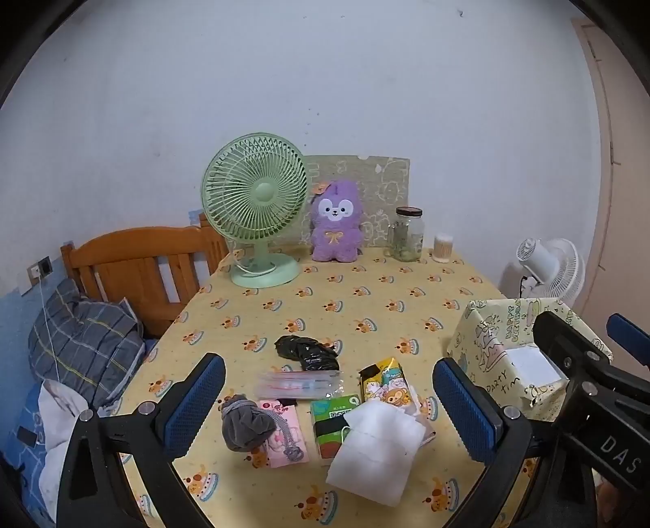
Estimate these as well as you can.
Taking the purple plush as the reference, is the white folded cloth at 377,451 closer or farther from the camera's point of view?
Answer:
closer
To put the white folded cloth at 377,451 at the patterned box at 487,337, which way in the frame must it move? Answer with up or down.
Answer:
up
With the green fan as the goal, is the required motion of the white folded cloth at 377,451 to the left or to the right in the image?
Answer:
left
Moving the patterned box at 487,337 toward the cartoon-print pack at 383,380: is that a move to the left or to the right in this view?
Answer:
left
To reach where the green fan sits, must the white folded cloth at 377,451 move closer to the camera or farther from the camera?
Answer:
farther
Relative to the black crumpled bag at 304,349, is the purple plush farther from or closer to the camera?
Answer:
farther
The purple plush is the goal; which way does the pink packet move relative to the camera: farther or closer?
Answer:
farther
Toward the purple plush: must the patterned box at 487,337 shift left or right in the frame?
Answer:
left
